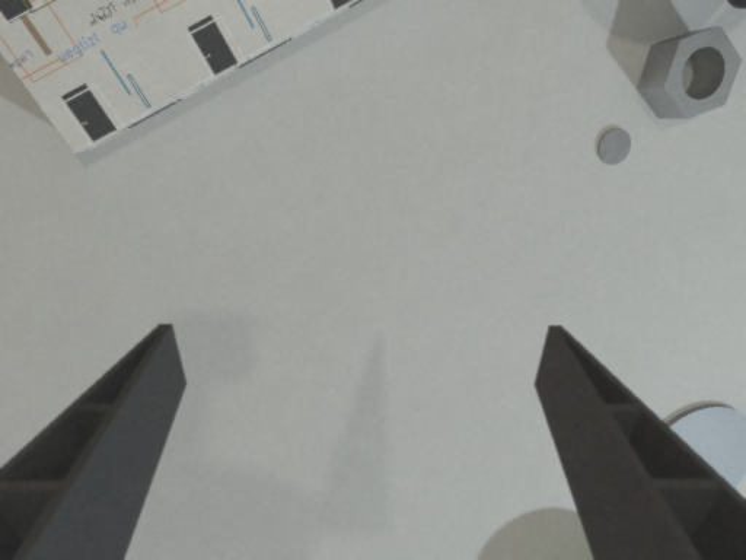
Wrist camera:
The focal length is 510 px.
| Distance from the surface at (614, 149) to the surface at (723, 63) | 0.062 m |
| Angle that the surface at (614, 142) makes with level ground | 0° |
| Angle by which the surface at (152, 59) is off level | 0° |
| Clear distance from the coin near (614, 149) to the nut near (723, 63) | 0.018 m |
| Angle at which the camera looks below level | 69° |
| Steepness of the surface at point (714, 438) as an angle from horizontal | 0° |
